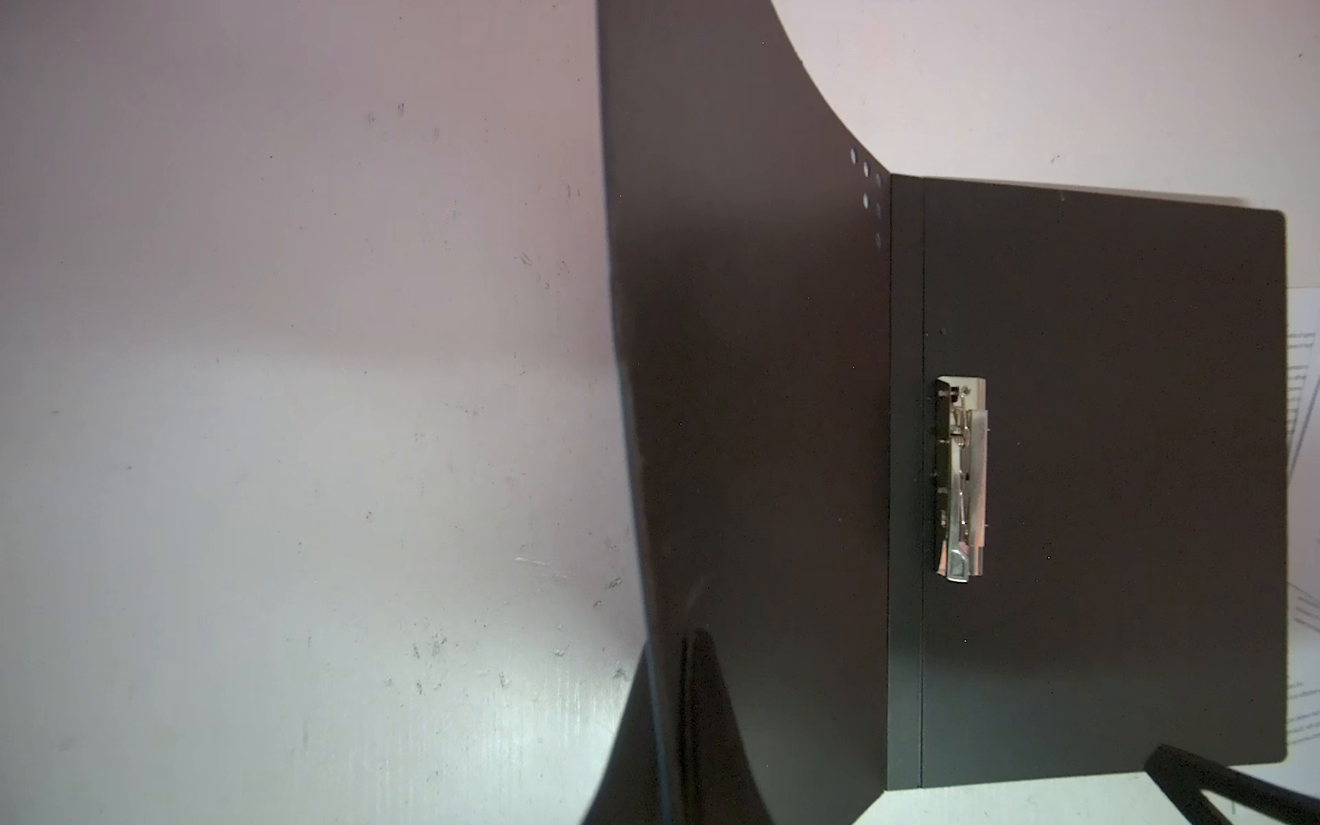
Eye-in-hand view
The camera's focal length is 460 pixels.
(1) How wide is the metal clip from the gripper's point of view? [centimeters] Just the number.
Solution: 2.5
